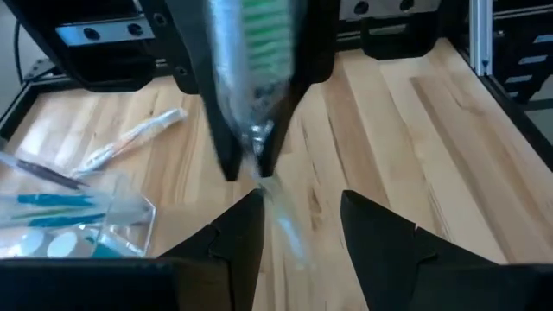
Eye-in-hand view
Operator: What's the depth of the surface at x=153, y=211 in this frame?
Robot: 33.5 centimeters
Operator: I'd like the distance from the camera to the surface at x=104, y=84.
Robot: 14.0 centimeters
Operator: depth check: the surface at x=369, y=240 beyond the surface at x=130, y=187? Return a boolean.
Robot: false
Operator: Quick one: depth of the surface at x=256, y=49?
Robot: 9.0 centimeters
